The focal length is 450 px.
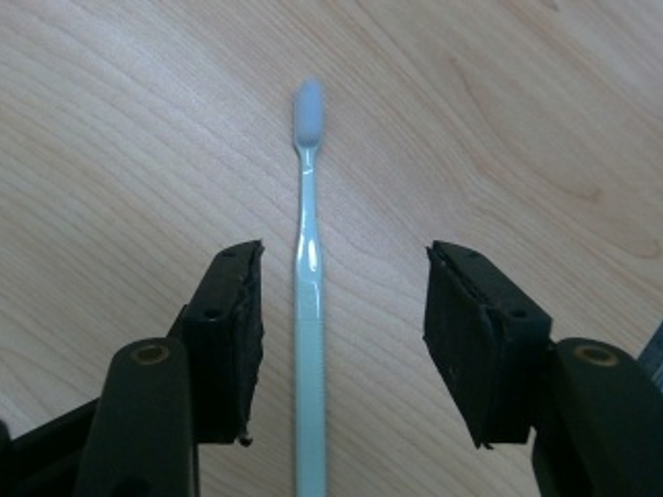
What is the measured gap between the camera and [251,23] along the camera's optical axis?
0.200 m

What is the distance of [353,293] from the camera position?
0.656ft

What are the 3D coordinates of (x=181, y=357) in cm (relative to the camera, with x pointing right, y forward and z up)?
(-2.3, 6.8, -1.7)

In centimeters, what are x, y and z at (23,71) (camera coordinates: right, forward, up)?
(-13.0, 18.2, 7.5)

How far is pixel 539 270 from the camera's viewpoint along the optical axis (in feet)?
0.708

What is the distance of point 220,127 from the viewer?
19.5cm

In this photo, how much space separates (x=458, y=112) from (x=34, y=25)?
0.191m

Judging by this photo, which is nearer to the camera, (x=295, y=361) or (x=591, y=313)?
(x=295, y=361)

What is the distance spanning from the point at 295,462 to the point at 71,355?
4.07 inches

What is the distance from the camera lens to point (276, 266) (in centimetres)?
19.5

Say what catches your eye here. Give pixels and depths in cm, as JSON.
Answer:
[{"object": "toothbrush", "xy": [309, 301], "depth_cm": 19.1}]

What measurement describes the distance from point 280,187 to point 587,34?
17.2 cm

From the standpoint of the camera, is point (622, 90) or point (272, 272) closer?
point (272, 272)

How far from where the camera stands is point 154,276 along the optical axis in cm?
18.6

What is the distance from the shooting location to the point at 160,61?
19.2cm

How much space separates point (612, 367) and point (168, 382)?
64 millimetres

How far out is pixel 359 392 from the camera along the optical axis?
0.648 ft
